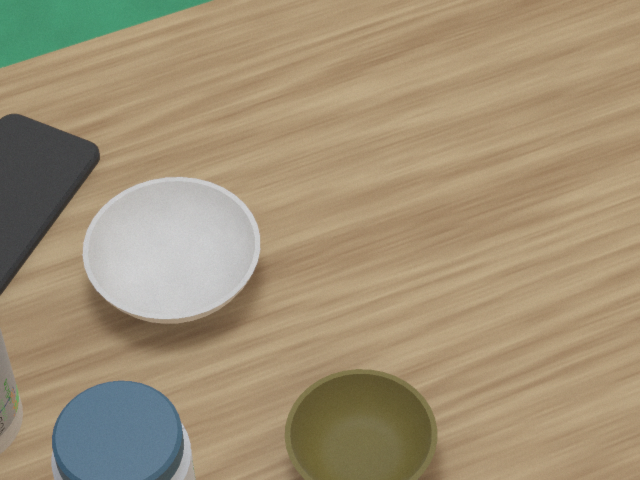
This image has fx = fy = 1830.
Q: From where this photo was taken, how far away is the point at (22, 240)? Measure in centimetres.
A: 107.0
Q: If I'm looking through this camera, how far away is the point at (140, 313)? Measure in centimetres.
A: 101.0
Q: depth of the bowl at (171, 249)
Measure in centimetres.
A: 106.9
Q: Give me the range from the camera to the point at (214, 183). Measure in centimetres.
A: 110.3
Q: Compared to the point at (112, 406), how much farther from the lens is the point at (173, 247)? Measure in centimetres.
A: 22.3
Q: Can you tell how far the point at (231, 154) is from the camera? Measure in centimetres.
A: 111.7
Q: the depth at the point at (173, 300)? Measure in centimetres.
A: 104.7
